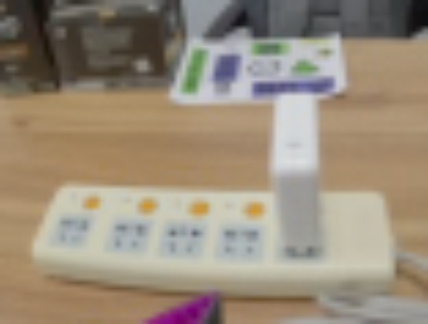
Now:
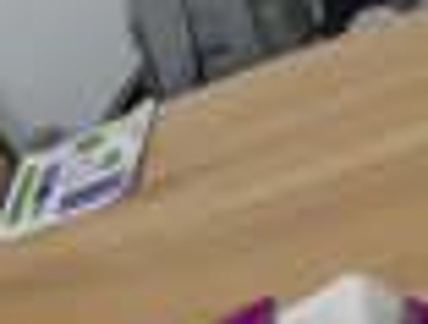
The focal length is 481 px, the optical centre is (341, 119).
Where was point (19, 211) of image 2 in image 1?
[195, 83]
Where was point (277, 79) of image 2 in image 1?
out of view
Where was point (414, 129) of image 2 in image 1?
out of view
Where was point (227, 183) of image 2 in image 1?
out of view
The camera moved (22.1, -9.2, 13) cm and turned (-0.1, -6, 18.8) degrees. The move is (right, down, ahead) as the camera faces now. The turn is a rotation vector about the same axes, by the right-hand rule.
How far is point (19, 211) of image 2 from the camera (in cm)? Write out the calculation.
Same point in image 1: (195, 83)
Lens distortion: too large to triangulate
Estimated depth ≈ 41.5 cm
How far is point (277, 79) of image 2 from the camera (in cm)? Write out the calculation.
Same point in image 1: out of view, so can't triangulate
Estimated depth ≈ 44.0 cm
